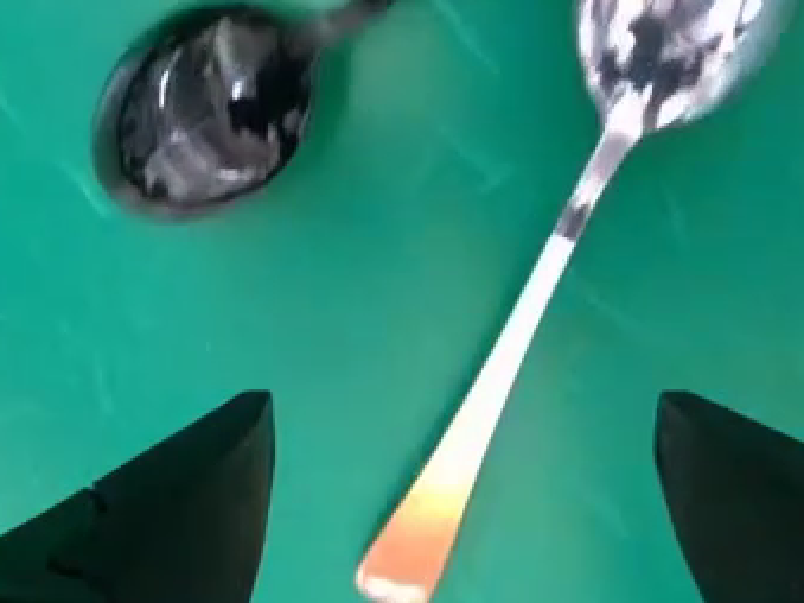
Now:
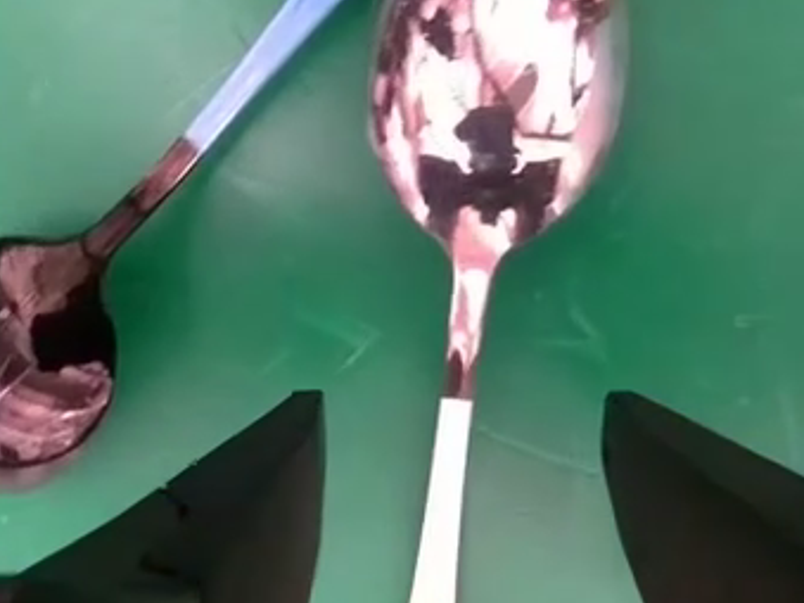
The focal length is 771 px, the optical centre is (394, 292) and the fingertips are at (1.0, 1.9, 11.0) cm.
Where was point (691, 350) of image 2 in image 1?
[754, 256]
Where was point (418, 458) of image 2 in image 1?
[510, 281]
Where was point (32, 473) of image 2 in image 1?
[171, 212]
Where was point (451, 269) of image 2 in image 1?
[601, 128]
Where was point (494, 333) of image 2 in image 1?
[609, 197]
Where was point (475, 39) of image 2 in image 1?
out of view
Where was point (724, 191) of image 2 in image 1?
out of view
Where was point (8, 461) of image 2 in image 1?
[157, 196]
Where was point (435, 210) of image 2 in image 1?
[602, 81]
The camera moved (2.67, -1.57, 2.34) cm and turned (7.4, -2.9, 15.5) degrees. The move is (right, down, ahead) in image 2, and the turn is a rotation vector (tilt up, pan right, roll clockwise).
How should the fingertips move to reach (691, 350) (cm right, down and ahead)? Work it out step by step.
Match in image 1: (754, 256)
Lens distortion: small
Without the rotation = (754, 256) rotated by (-7.4, 2.9, -15.5) degrees = (790, 253)
Disparity in x = 790 − 691 = 99 px
Pixels from centre = 790 − 394 = 396 px
Depth = (focal length × move right − pixels from centre × move ahead) ÷ disparity = (771 × 2.67 − 396 × 2.34) ÷ 99 = (2058.57 − 926.64) ÷ 99 = 1131.93 ÷ 99 = 11.4 cm
Right of the camera = (x − centre x) × depth ÷ focal length = (691 − 394) × 11.4 ÷ 771 = 4.4 cm
Down from the camera = (y − centre y) × depth ÷ focal length = (350 − 292) × 11.4 ÷ 771 = 0.9 cm
From the fingertips = (right, down, depth) − fingertips = (4.4, 0.9, 11.4) − (1.0, 1.9, 11.0) = (3.4, -1.0, 0.4) cm
Between the fingers? maybe
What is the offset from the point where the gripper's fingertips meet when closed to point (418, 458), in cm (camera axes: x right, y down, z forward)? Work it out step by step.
Match in image 1: (510, 281)
Lens distortion: small
Without the rotation = (510, 281) rotated by (-7.4, 2.9, -15.5) degrees = (557, 344)
Disparity in x = 557 − 418 = 139 px
Pixels from centre = 557 − 394 = 163 px
Depth = (focal length × move right − pixels from centre × move ahead) ÷ disparity = (771 × 2.67 − 163 × 2.34) ÷ 139 = (2058.57 − 381.42) ÷ 139 = 1677.15 ÷ 139 = 12.1 cm
Right of the camera = (x − centre x) × depth ÷ focal length = (418 − 394) × 12.1 ÷ 771 = 0.4 cm
Down from the camera = (y − centre y) × depth ÷ focal length = (458 − 292) × 12.1 ÷ 771 = 2.6 cm
From the fingertips = (right, down, depth) − fingertips = (0.4, 2.6, 12.1) − (1.0, 1.9, 11.0) = (-0.6, 0.7, 1.1) cm
Between the fingers? maybe
